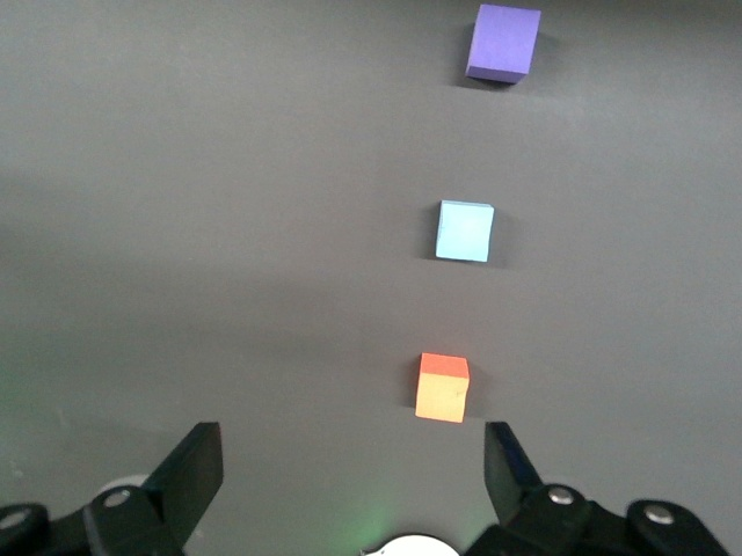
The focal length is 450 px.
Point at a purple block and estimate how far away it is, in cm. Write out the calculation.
Pixel: (503, 41)
Edge pixels: (473, 38), (534, 49)
Apparent size = √((534 - 473)² + (49 - 38)²) = 62 px
Real size ≈ 6.2 cm
Distance from the camera = focal length × real size / apparent size = 450 × 6.2 / 62 = 45.0 cm
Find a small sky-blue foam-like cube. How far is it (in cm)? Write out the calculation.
Pixel: (465, 225)
Edge pixels: (461, 260), (468, 202)
Apparent size = √((468 - 461)² + (260 - 202)²) = 58 px
Real size ≈ 6.5 cm
Distance from the camera = focal length × real size / apparent size = 450 × 6.5 / 58 = 50.4 cm
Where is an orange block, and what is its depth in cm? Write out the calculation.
Pixel: (444, 373)
Edge pixels: (439, 420), (446, 356)
Apparent size = √((446 - 439)² + (420 - 356)²) = 64 px
Real size ≈ 8.3 cm
Distance from the camera = focal length × real size / apparent size = 450 × 8.3 / 64 = 58.4 cm
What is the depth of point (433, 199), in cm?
56.1
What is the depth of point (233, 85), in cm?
55.6
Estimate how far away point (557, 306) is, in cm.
57.3
